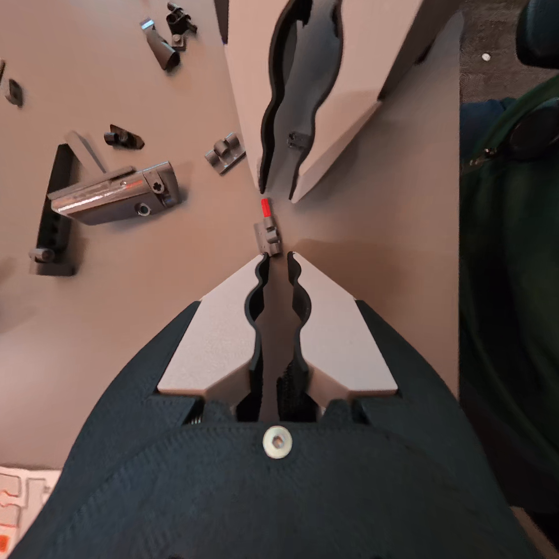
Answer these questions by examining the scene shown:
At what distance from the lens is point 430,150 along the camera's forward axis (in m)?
0.156

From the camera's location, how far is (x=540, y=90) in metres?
0.165

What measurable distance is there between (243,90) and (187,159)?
0.229 feet

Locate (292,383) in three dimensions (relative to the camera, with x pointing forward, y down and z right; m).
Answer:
(0.149, 0.067, 0.008)

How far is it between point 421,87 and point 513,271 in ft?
0.433

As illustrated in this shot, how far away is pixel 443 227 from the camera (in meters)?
0.154

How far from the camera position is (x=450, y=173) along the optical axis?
0.155 metres

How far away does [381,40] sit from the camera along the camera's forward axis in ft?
0.272

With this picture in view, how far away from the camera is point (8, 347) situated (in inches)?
6.11

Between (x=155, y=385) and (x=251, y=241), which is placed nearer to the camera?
(x=155, y=385)

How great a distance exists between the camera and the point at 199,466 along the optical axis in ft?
0.150

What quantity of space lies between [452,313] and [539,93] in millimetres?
167

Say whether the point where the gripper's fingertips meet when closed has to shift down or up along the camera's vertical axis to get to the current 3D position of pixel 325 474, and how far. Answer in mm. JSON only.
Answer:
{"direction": "down", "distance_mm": 53}

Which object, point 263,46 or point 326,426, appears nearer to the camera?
point 326,426

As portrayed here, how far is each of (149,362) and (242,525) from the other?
0.048m

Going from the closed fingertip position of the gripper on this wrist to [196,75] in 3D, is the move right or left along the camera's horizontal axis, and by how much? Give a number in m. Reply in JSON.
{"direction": "left", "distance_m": 0.056}

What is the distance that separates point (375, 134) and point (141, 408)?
18.9 centimetres

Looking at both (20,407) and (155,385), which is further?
(20,407)

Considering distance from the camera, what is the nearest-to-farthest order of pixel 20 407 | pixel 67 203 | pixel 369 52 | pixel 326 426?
pixel 326 426, pixel 369 52, pixel 67 203, pixel 20 407

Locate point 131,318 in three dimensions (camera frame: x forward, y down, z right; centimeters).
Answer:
(15.5, 2.6, -9.8)

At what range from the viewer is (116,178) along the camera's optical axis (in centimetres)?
13.6

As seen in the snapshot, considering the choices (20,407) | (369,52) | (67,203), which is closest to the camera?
(369,52)

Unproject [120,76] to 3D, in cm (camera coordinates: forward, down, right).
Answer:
(15.9, -13.8, -10.8)

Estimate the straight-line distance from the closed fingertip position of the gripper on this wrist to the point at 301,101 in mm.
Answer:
105

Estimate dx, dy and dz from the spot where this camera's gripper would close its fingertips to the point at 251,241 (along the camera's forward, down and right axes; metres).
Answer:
(0.004, -0.010, -0.019)

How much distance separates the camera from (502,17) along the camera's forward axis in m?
0.911

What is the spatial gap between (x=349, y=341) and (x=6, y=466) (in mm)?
238
